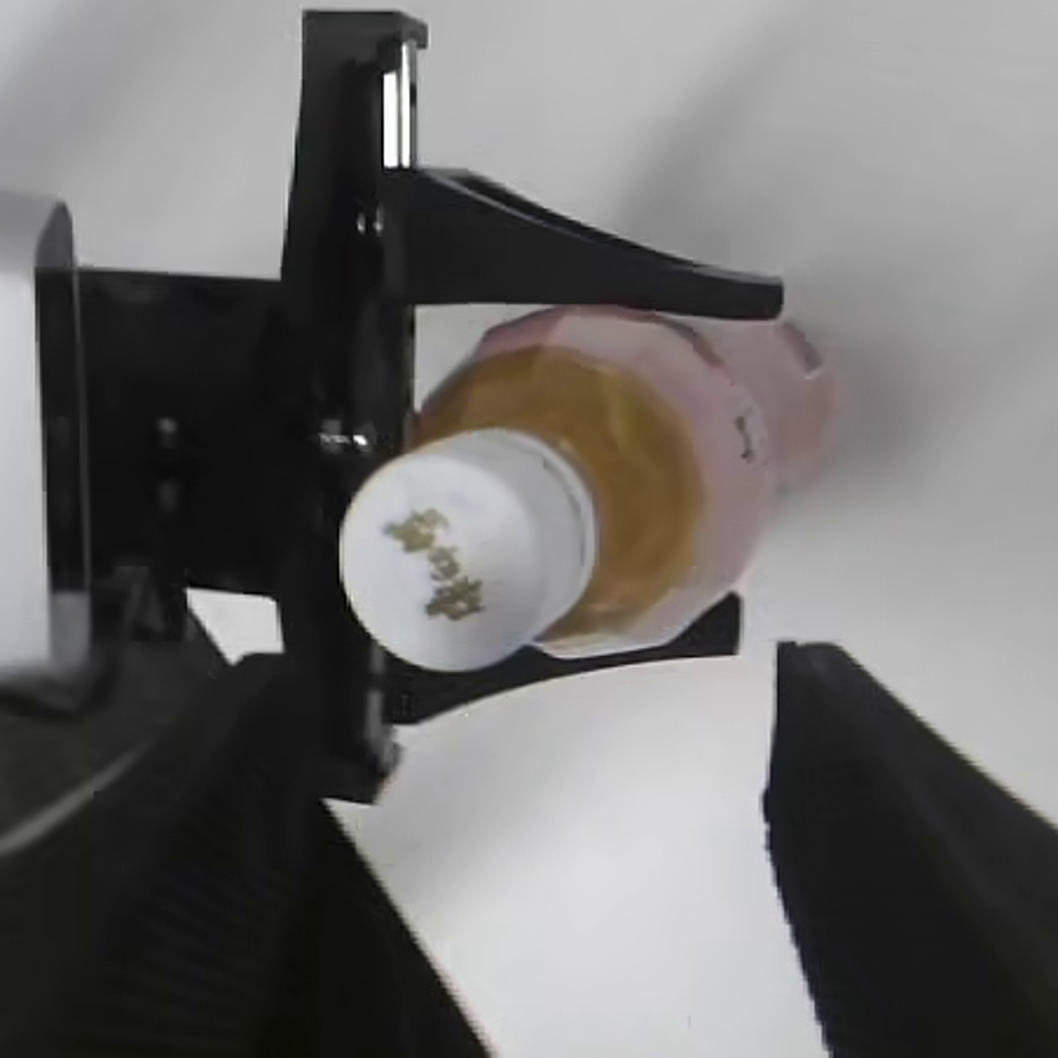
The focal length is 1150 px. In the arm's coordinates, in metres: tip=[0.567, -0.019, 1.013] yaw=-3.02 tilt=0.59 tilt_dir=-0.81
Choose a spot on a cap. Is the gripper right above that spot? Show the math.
Cap: at (469, 551)
Where the gripper would land: (737, 633)
Offset right in the image ≈ -0.014 m
Offset up in the image ≈ 0.018 m
Image right, in the arm's axes = (cos(yaw), sin(yaw)) = (cos(-3.02), sin(-3.02)) = (-0.993, -0.121)
Image up, in the arm's axes = (-sin(yaw), cos(yaw)) = (0.121, -0.993)
Move = offset right × image right + offset up × image up = -0.014 × (-0.993, -0.121) + 0.018 × (0.121, -0.993) = (0.016, -0.016) m
Goal = tip + move = (0.567, -0.019) + (0.016, -0.016) = (0.583, -0.035) m
Length of the move = √(0.016² + (-0.016)²) = 0.023 m
Lined up (within 0.02 m)? 0.023 ≥ 0.02, so no
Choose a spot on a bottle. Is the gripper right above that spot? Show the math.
Bottle: at (661, 471)
Where the gripper would land: (737, 633)
Offset right in the image ≈ 0.001 m
Offset up in the image ≈ 0.029 m
Image right, in the arm's axes = (cos(yaw), sin(yaw)) = (cos(-3.02), sin(-3.02)) = (-0.993, -0.121)
Image up, in the arm's axes = (-sin(yaw), cos(yaw)) = (0.121, -0.993)
Move = offset right × image right + offset up × image up = 0.001 × (-0.993, -0.121) + 0.029 × (0.121, -0.993) = (0.003, -0.029) m
Goal = tip + move = (0.567, -0.019) + (0.003, -0.029) = (0.570, -0.048) m
Length of the move = √(0.003² + (-0.029)²) = 0.029 m
Lined up (within 0.02 m)? 0.029 ≥ 0.02, so no
